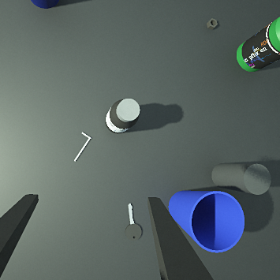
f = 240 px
Q: How far in front of the tool tip does the cup at pixel (209, 218) sit along the approach axis, ignoring sideways offset? In inches, please. Tell me briefly.
A: 8.5 inches along the approach axis.
Q: For the fingers to point straight at the cup at pixel (209, 218), how much horizontal and vertical travel is needed? In inches, please. Answer in a sentence.
A: Slide 6.3 inches to the right and 7.1 inches down.
Q: Check: the hex key at pixel (83, 147) lies to the left of the end effector? Answer yes or no.
A: yes
Q: Would the gripper have to move left or right to meet the cylinder at pixel (242, 177)? Tell me briefly.
A: Right.
Q: What is the Euclidean distance from the gripper fingertips to the key at pixel (132, 227)? In inches, please. Tell me briefly.
A: 12.0 inches from the fingertips.
Q: How big is the gap between the gripper tips and the bottle at pixel (122, 115)? In inches, please. Tell me briefly.
A: roughly 8.1 inches
